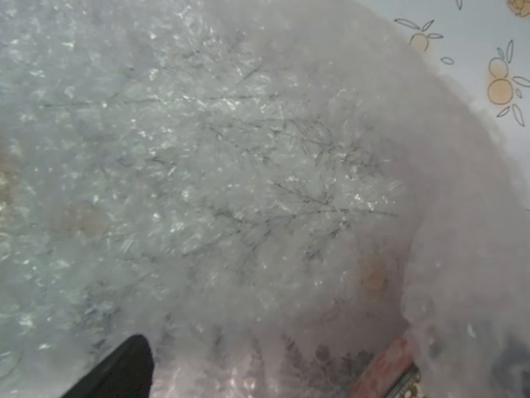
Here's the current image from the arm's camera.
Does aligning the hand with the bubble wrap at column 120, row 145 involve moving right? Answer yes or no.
No
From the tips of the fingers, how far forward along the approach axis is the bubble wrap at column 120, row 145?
5 cm
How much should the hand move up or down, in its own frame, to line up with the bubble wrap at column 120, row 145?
3 cm up
